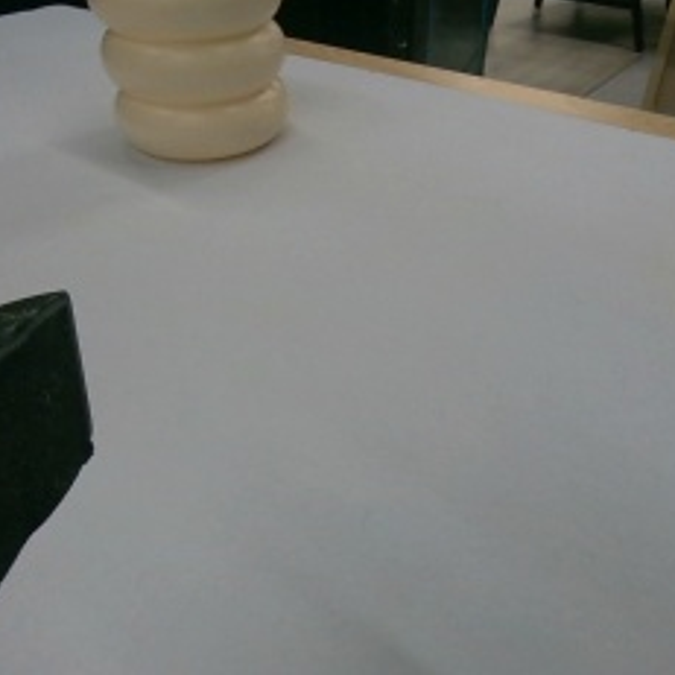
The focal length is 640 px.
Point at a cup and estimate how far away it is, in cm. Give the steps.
Pixel: (188, 62)
Edge pixels: (106, 68), (279, 68)
Span in the image = 279 - 106 = 173 px
Physical span ≈ 9.3 cm
Distance from the camera = focal length × physical span / span in the image = 640 × 9.3 / 173 = 34.4 cm
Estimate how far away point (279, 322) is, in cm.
24.8
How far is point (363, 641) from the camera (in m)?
0.151
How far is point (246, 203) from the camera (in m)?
0.327
